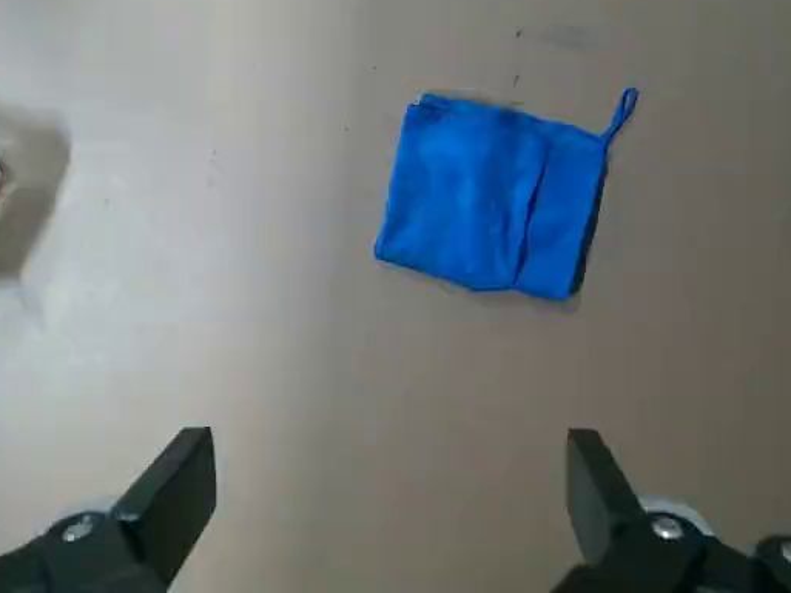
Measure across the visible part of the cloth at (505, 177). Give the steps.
Real size ≈ 17.1 cm
Endpoints: (396, 153), (599, 199)
Size in the image = √((599 - 396)² + (199 - 153)²) = 208 px
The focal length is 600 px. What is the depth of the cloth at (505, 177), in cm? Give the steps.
Distance from the camera = focal length · real size / size in the image = 600 · 17.1 / 208 = 49.3 cm
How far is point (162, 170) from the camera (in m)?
0.516
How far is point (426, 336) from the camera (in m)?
0.521
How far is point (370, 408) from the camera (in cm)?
53.2
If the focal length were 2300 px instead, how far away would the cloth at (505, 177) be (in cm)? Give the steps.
Distance from the camera = focal length · real size / size in the image = 2300 · 17.1 / 208 = 189.1 cm
